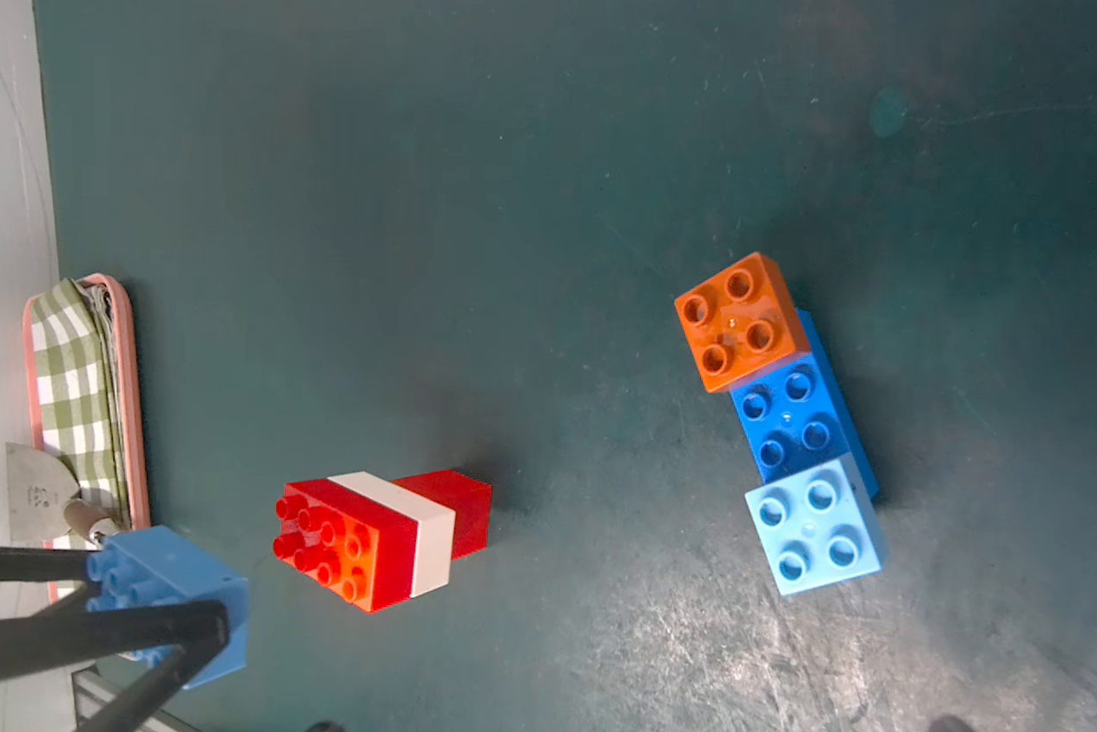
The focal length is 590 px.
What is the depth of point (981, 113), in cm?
18.2
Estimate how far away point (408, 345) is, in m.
0.321
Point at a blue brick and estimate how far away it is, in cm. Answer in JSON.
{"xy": [814, 518], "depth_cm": 17.7}
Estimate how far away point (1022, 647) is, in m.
0.185
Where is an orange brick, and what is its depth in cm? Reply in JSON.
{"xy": [739, 319], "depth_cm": 18.6}
